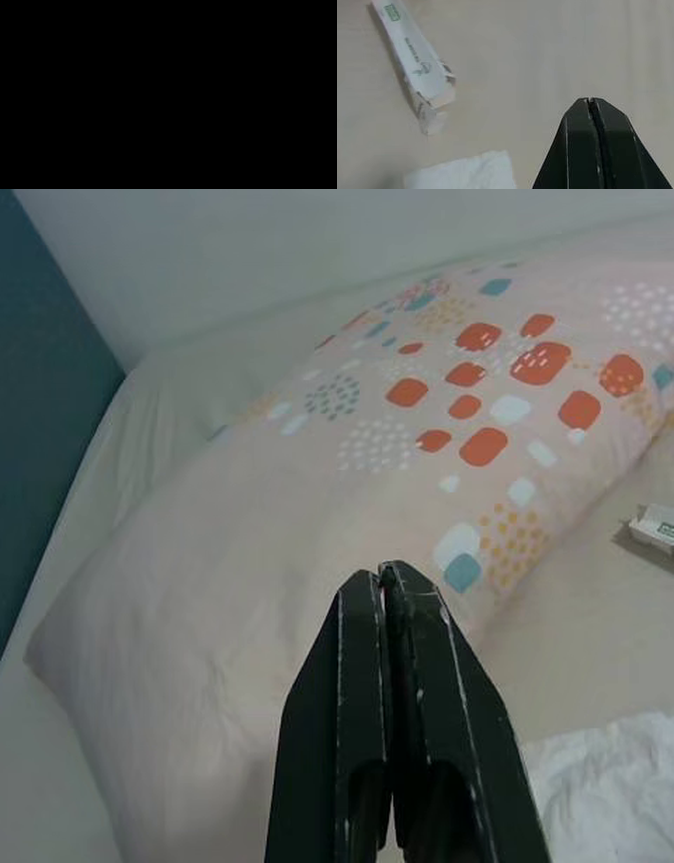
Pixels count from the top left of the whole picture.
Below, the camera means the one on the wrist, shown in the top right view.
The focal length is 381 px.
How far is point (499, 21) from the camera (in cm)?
45.0
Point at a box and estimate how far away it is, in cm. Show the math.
Pixel: (411, 59)
Endpoints: (397, 67), (435, 51)
Size in the image = √((435 − 397)² + (67 − 51)²) = 41 px
Actual size ≈ 3.7 cm
Distance = focal length × actual size / size in the image = 381 × 3.7 / 41 = 34.4 cm
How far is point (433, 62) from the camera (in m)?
0.359
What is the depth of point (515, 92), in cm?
40.5
